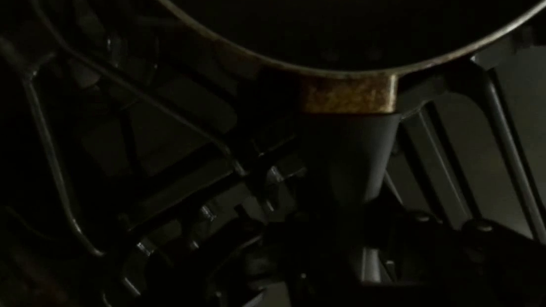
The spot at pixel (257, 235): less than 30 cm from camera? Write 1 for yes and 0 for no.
1
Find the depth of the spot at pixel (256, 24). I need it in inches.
About 5.4 in.
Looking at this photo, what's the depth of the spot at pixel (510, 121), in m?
About 0.292 m.
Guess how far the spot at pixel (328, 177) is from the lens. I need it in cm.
About 14.2 cm.
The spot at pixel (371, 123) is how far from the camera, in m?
About 0.138 m.
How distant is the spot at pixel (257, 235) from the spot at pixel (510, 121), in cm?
About 26.7 cm.
